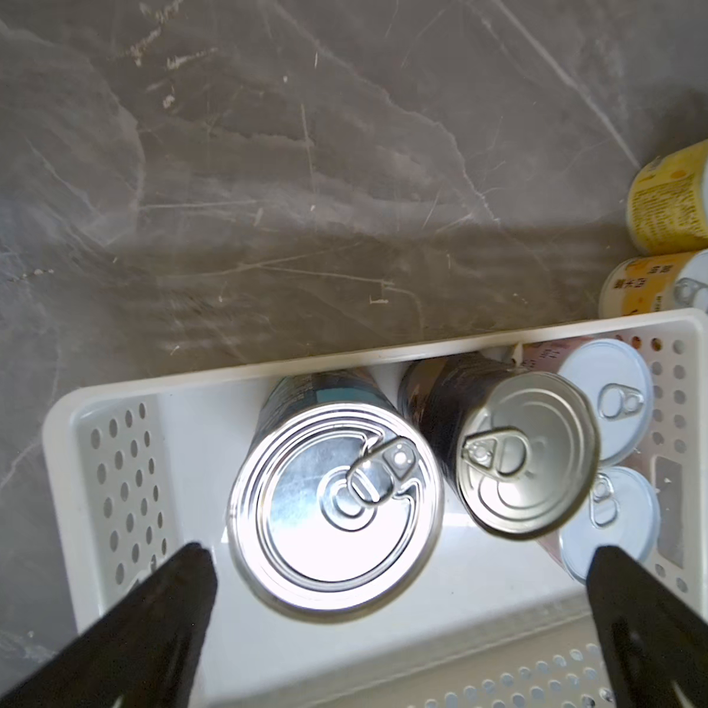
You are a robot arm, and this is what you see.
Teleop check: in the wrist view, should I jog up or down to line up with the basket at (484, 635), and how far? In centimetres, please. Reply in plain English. 24.3 cm down in the tool frame.
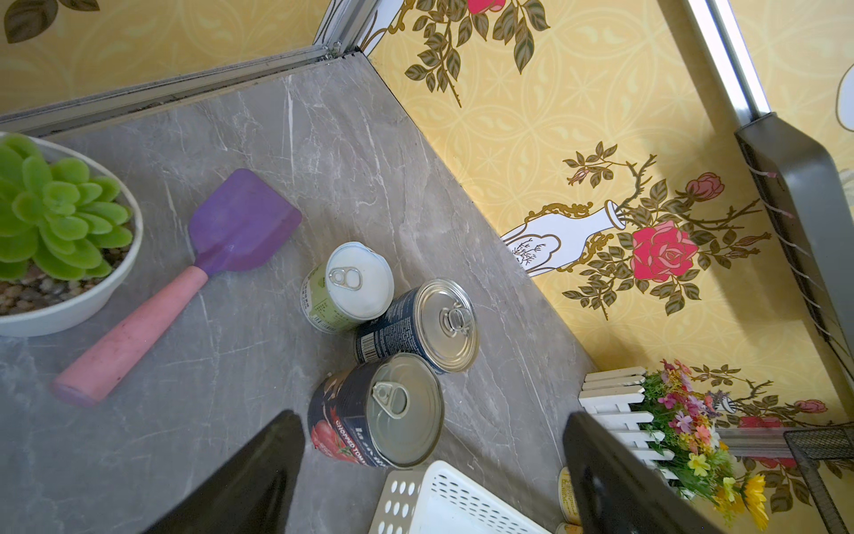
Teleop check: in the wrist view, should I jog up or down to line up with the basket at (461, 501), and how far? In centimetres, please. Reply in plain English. 28.1 cm down in the tool frame.
